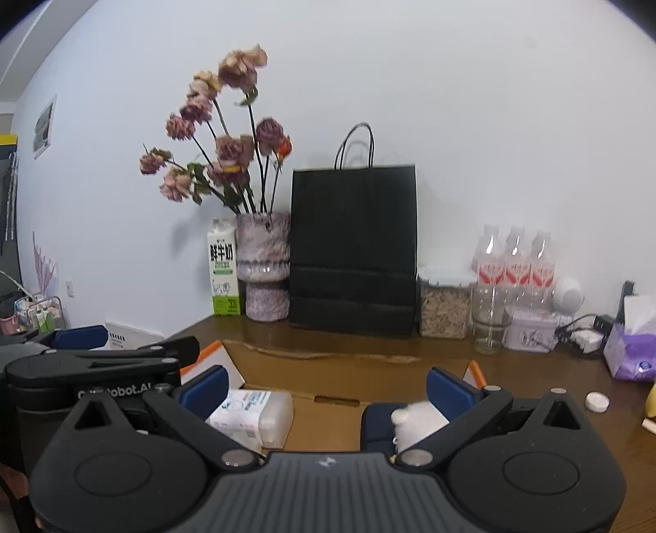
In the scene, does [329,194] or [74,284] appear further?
[74,284]

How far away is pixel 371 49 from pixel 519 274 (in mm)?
605

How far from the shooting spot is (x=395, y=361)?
34.5 centimetres

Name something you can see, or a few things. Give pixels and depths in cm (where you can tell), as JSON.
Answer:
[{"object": "glass", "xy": [490, 320]}, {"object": "small white cap", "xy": [597, 402]}, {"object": "open cardboard box", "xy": [328, 365], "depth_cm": 36.8}, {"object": "milk carton", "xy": [224, 273], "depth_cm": 69.2}, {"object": "tissue pack", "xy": [632, 349]}, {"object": "black paper bag", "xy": [353, 250], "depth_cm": 57.2}]

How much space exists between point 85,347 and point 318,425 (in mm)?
258

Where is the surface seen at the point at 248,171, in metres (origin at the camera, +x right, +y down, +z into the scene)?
(-0.156, -0.241, 0.545)

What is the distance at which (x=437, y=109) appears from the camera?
53.8cm

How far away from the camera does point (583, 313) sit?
1.747 ft

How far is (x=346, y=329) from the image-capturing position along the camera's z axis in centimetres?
60.6

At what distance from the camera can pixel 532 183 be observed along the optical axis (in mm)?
515

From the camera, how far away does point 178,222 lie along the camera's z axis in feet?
2.692

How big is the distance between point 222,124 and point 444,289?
702 mm

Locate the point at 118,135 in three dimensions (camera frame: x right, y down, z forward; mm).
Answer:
(-796, -608, 826)

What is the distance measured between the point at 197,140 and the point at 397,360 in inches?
31.17

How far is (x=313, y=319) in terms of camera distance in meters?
0.625

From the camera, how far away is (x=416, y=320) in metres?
0.592

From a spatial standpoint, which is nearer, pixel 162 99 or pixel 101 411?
pixel 101 411

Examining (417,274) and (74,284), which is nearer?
(417,274)
